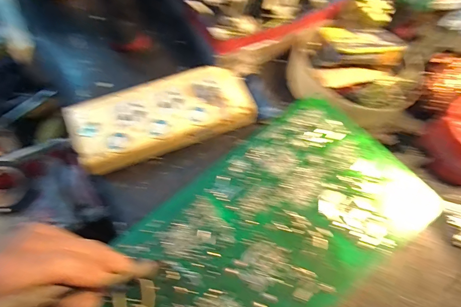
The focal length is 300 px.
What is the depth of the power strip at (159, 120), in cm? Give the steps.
Endpoints: (71, 145), (246, 87)
True size: about 19.0 cm
Apparent size = sqrt((246 - 71)^2 + (145 - 87)^2) = 184 px
Depth = focal length * true size / apparent size = 300 * 19.0 / 184 = 31.0 cm
